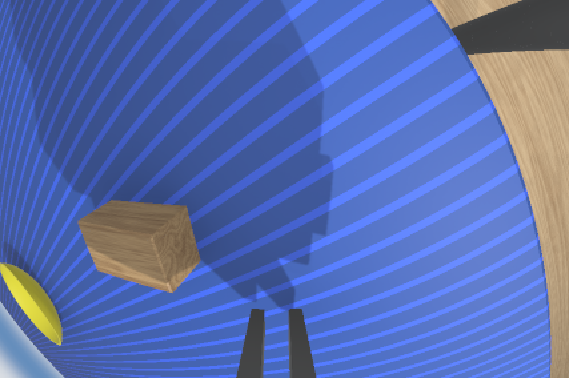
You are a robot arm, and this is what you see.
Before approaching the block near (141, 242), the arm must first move 5 cm to the left and 4 cm up.
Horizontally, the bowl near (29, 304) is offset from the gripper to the left.
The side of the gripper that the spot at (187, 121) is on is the left.
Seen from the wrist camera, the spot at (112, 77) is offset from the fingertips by 7 cm to the left.
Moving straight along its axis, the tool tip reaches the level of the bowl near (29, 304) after 11 cm.
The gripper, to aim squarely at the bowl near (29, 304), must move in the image down.
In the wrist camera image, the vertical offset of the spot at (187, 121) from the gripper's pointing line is 8 cm up.
